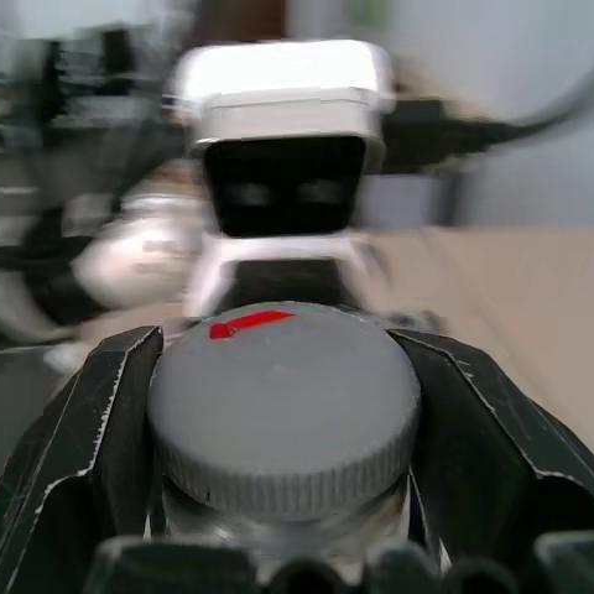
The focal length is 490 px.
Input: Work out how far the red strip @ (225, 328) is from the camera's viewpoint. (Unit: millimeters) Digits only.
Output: 96
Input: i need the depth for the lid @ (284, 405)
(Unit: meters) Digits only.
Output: 0.078
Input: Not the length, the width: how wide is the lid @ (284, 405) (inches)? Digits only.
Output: 1.7
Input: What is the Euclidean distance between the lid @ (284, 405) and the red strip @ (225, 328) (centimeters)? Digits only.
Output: 2.4
